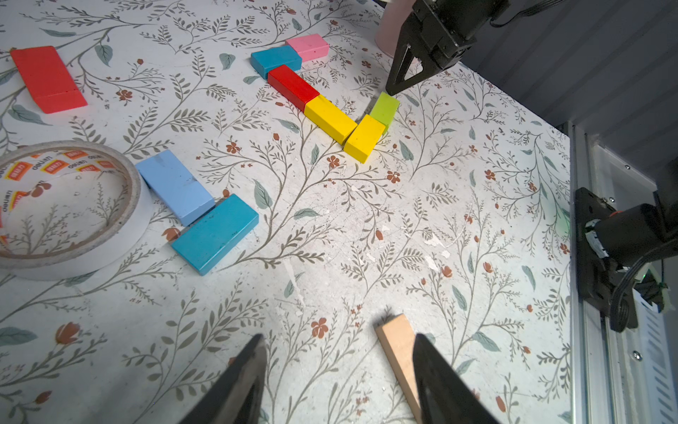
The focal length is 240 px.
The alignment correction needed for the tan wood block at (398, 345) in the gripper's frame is 0.047 m right and 0.084 m down.
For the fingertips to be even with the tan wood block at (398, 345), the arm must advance 0.059 m.
